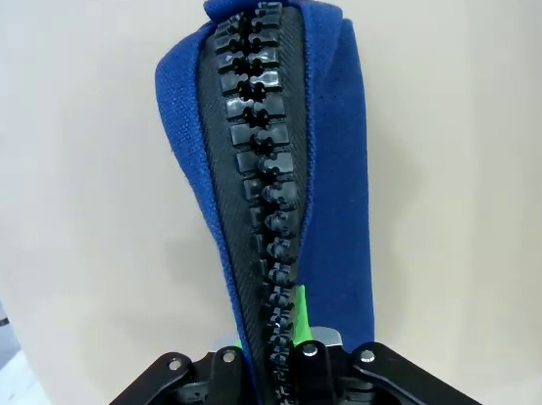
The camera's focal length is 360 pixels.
Tell me by how much the spot at pixel <83, 385> is farther from the camera than the spot at pixel <326, 377>. Report lengths in meters. Tell me briefly.
Around 0.167m deeper.
which one closer to camera, the spot at pixel <377, 257> or the spot at pixel <261, 153>? Tell me briefly.
the spot at pixel <261, 153>
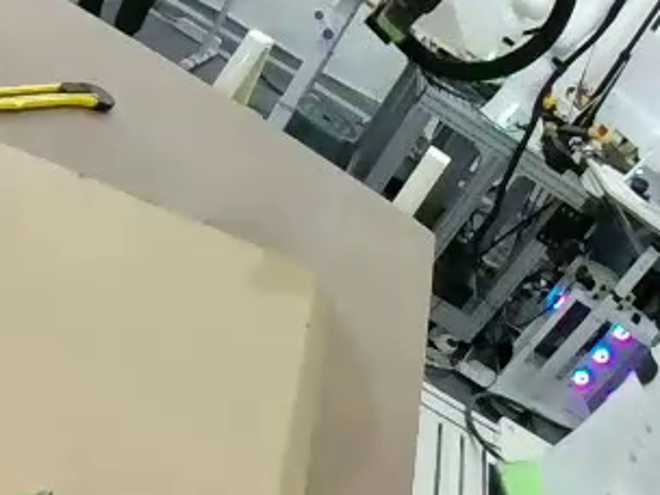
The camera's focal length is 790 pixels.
Tell me by how much the spot at pixel <611, 220> is farther from the camera than the spot at pixel <181, 209>. Report lengths in meters. Tell me briefly.
Around 1.919m deeper.
which one closer to camera, the spot at pixel <3, 157> or the spot at pixel <100, 463>? Tell me briefly.
the spot at pixel <100, 463>
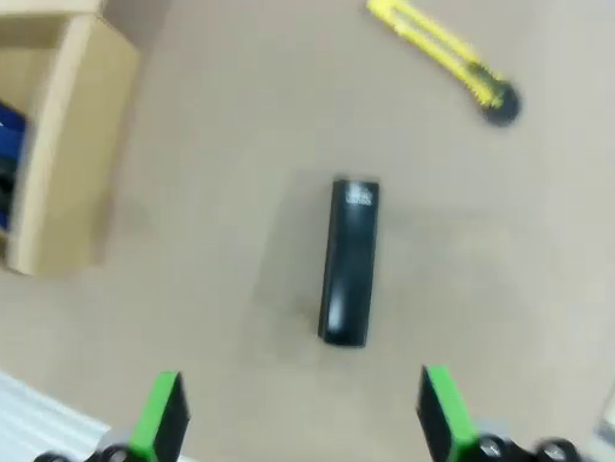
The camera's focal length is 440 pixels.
which one closer to camera, the spot at pixel <441, 194> or the spot at pixel <13, 413>? Tell me briefly.
the spot at pixel <441, 194>
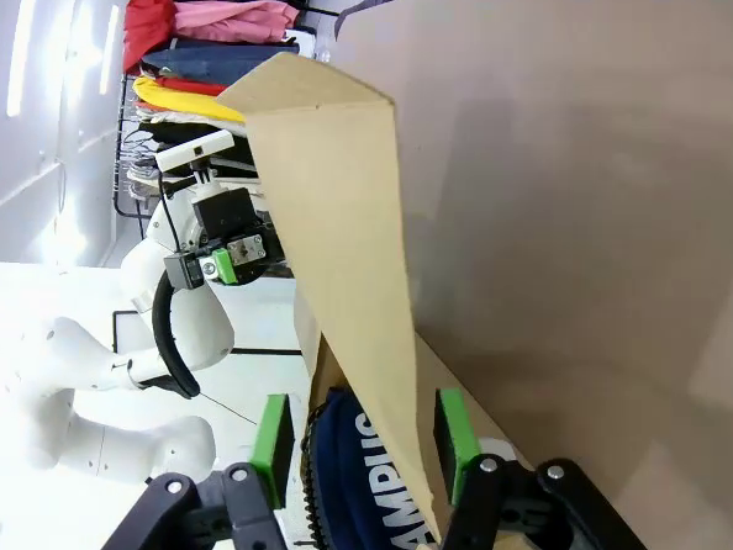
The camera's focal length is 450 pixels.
which one closer to camera, the spot at pixel <26, 290> or the spot at pixel <316, 496>? Tell me briefly.
the spot at pixel <316, 496>
